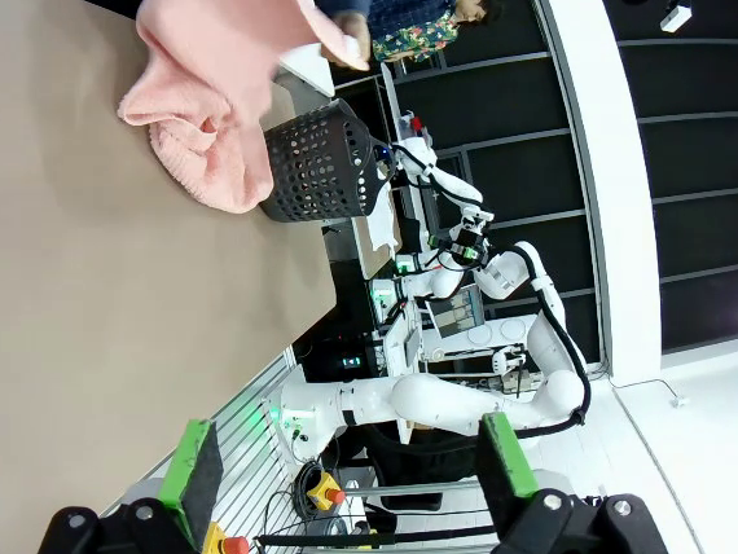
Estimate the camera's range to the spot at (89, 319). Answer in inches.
17.1 in
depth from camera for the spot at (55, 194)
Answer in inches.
16.0 in
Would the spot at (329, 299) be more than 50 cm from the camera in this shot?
yes
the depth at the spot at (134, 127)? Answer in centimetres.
54.7 cm
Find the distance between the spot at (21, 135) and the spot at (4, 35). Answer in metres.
0.118 m
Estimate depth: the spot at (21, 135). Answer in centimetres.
36.2 cm
